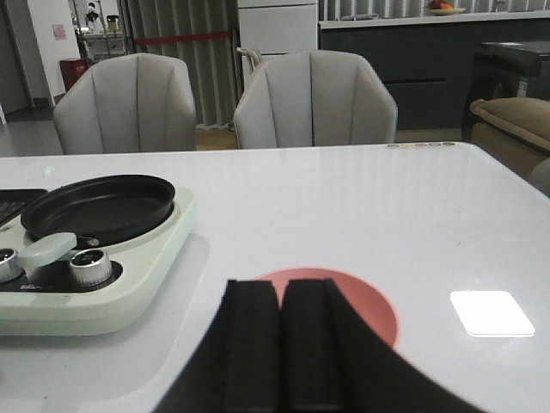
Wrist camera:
Judging by depth only, is the surface at [508, 221] nearer to the viewer than the surface at [252, 390]? Return a boolean.
=> false
Judging by depth only, is the surface at [307, 229] nearer to the viewer than the surface at [140, 394]? Return a boolean.
=> false
Judging by depth only, is the surface at [43, 317] nearer to the viewer than the surface at [468, 267]? Return a boolean.
=> true
